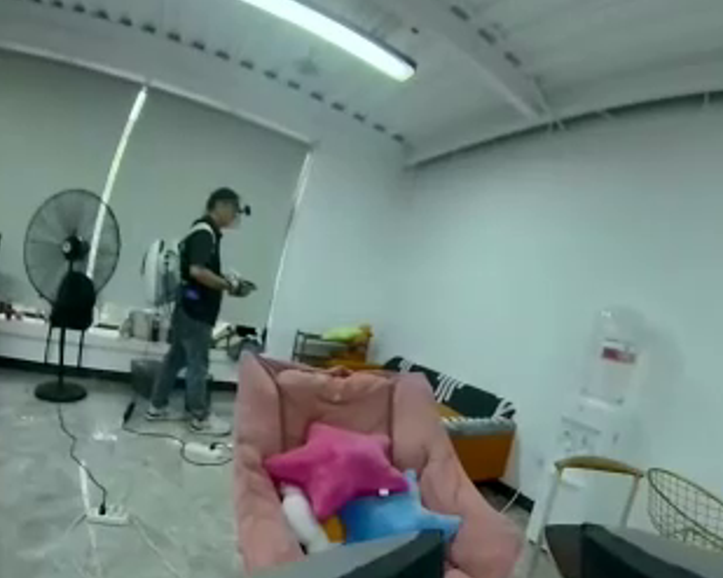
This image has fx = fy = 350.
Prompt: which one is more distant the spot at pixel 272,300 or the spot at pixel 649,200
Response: The spot at pixel 272,300.

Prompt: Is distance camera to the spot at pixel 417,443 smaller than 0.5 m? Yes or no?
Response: No.

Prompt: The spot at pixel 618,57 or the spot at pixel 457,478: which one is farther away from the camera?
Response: The spot at pixel 618,57.

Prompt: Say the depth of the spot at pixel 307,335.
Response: About 3.64 m.

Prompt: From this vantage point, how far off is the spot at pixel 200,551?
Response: About 1.32 m.

